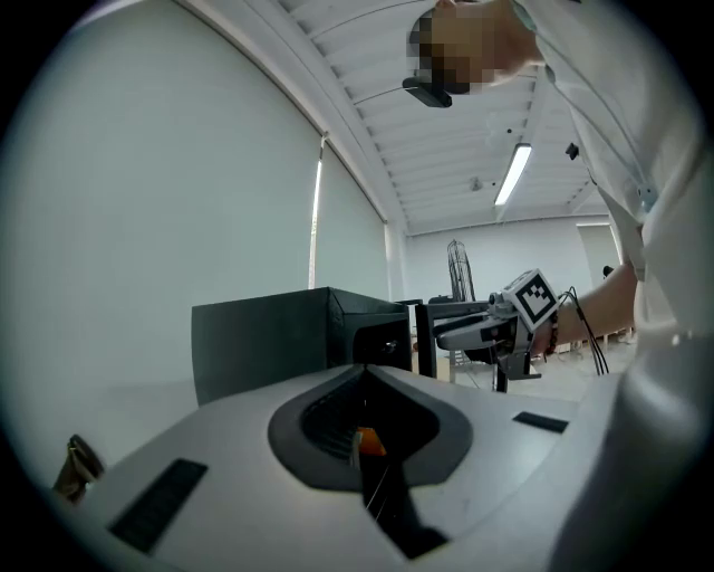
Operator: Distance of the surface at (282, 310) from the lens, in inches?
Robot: 5.2 inches
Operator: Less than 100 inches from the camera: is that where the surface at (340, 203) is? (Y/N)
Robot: Y
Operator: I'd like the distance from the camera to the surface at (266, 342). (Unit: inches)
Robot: 5.4 inches
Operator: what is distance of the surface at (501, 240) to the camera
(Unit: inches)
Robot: 108.9 inches
